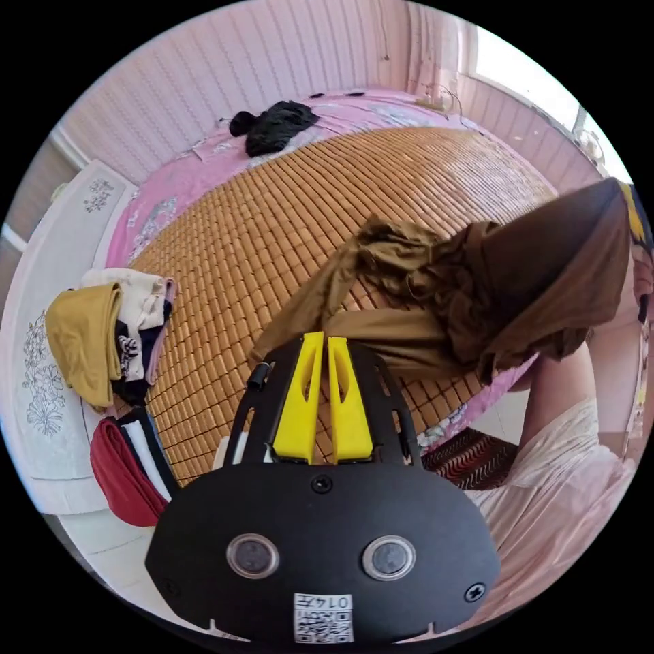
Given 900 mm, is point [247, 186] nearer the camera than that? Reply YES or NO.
YES
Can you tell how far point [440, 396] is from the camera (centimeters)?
28.6
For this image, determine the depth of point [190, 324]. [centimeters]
38.5
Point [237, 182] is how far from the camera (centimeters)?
47.9
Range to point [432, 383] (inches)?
11.5
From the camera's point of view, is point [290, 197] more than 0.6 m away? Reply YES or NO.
NO
